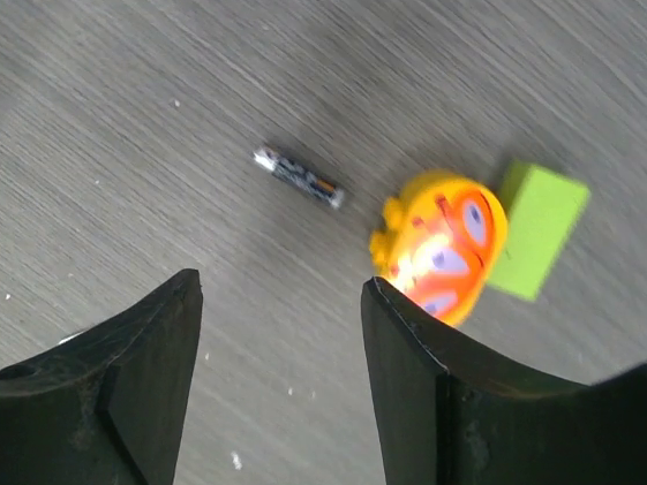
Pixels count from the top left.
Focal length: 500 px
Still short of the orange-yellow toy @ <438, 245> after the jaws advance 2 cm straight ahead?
yes
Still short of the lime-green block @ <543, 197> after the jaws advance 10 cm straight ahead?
no
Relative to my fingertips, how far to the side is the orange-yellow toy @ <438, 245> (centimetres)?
6.0 to the right
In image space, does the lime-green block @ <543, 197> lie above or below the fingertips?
above
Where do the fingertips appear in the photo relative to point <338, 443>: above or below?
above
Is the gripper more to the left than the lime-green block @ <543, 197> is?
yes
